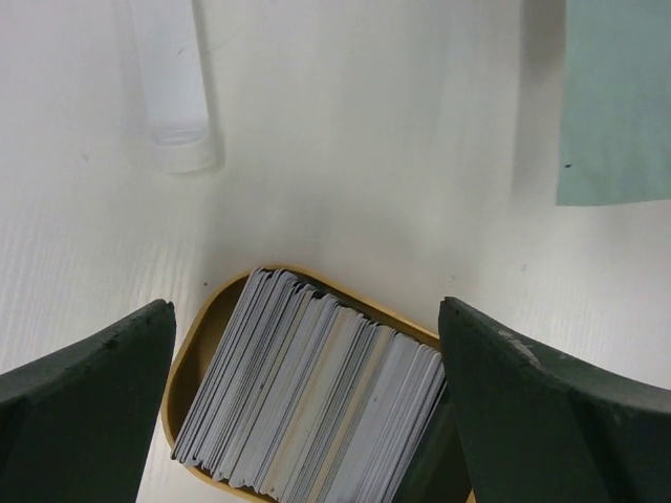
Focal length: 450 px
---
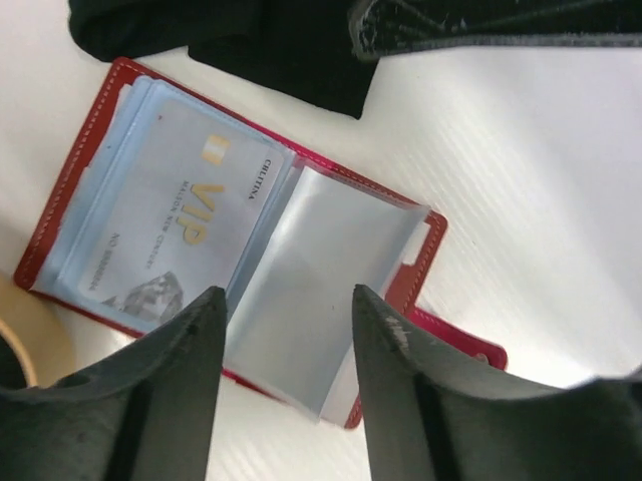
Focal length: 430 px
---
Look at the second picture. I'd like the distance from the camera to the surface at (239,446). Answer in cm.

Looking through the camera, the surface at (239,446) is about 18.9 centimeters away.

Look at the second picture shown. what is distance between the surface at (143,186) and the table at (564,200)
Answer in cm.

Straight-line distance, the surface at (143,186) to the table at (564,200): 19.3 centimeters.

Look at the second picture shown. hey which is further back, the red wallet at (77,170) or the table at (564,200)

Between the red wallet at (77,170) and the table at (564,200), the more distant from the lens is the table.

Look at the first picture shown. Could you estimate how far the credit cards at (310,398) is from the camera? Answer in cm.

The distance from the camera to the credit cards at (310,398) comes out to 19.1 centimeters.

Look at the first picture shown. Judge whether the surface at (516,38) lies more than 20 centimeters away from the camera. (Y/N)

Y

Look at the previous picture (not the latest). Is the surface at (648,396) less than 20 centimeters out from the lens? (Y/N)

Y

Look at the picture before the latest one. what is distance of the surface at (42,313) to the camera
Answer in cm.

Measured from the camera, the surface at (42,313) is 21.9 centimeters away.

